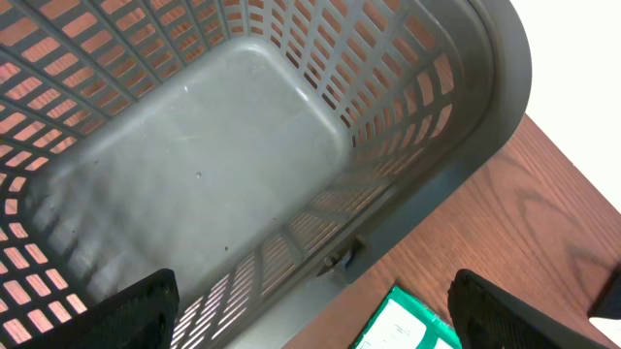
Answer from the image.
To reach the green packet, the hand has to go right.
To grasp the grey basket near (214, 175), the jaws have to slide left.
To be level with the green packet, the gripper must still advance 0.208 m.
The fingertips would come level with the grey basket after a forward move of 0.293 m.
To be aimed dead at the green packet, I should move in my camera view down.
